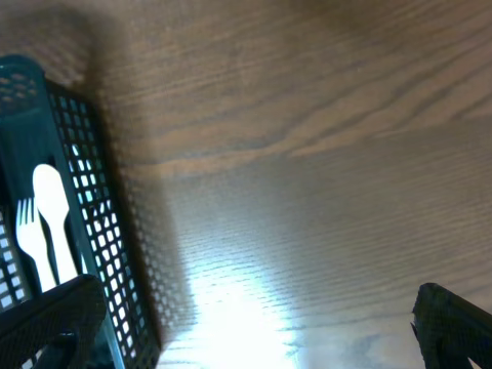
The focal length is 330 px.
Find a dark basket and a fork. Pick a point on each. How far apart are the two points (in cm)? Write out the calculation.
Dark basket: at (11, 123), depth ≈ 30.7 cm
Fork: at (30, 237), depth ≈ 30.9 cm
Offset in the image plane ≈ 10.7 cm
Depth offset = 30.9 - 30.7 = 0.2 cm
Total distance = √(offset in the image plane² + depth offset²) = √(10.7² + 0.2²) = 10.7 cm
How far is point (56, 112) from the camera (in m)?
0.236
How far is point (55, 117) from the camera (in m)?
0.229
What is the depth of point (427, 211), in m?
0.295
